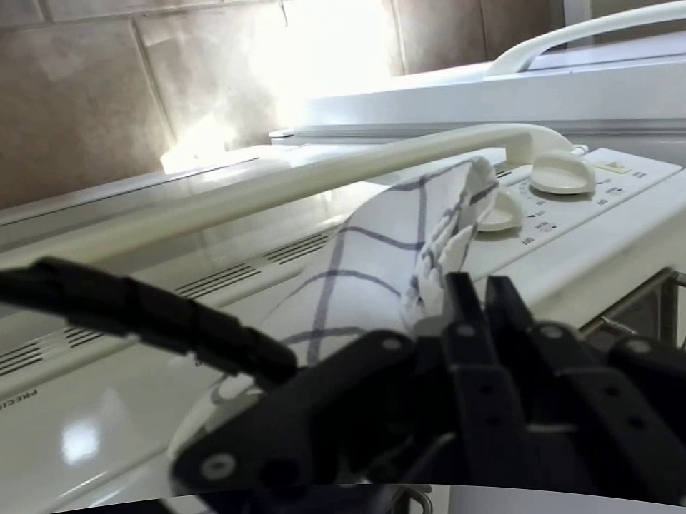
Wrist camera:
(1) closer one? the spot at 13,399 / the oven handle @ 244,200
[A] the oven handle @ 244,200 [B] the spot at 13,399
Solution: [B] the spot at 13,399
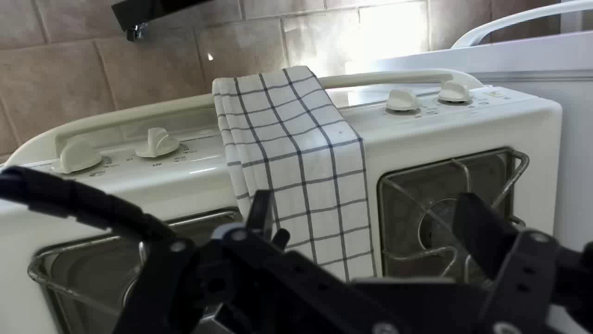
(2) closer one? the floor @ 148,69 / the oven handle @ 384,78
[A] the floor [B] the oven handle
Solution: [B] the oven handle
